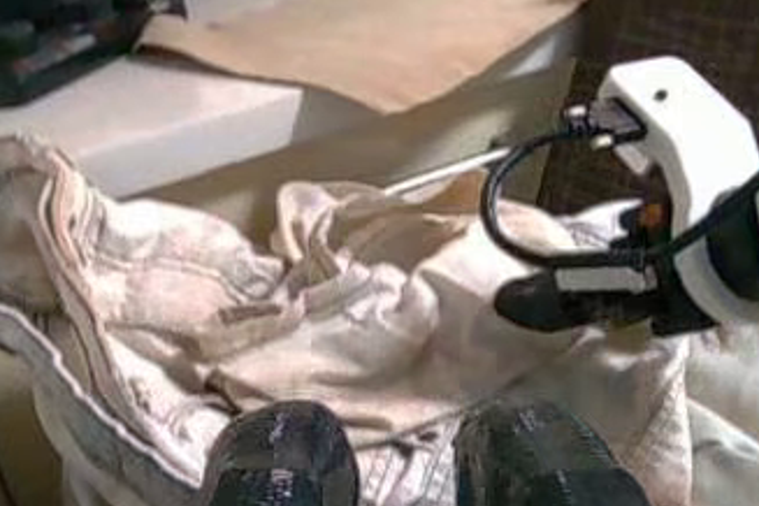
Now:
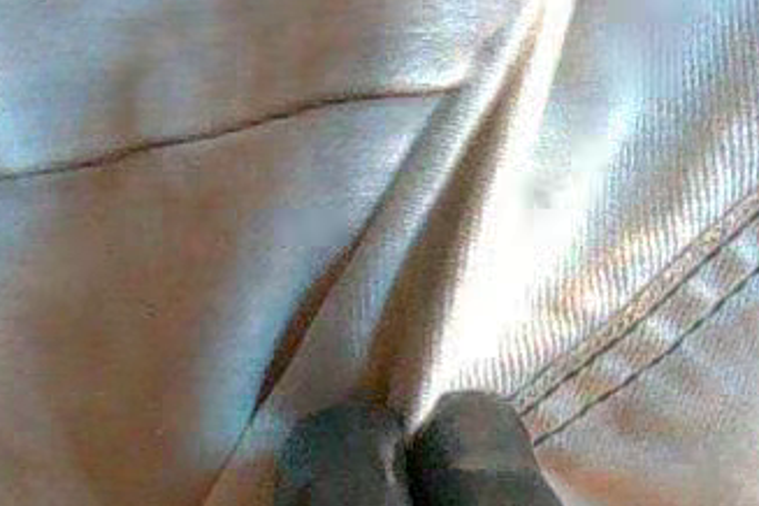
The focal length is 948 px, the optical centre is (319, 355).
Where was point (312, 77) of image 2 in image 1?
out of view
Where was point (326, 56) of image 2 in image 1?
out of view
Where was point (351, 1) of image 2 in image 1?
out of view
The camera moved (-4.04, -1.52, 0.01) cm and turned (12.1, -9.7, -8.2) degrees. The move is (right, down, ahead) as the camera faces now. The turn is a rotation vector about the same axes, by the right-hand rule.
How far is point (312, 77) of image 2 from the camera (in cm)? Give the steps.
Match in image 1: out of view, so can't triangulate
Depth by eye ≈ 9.8 cm
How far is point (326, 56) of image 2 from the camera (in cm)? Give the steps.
Match in image 1: out of view, so can't triangulate
Depth by eye ≈ 9.7 cm
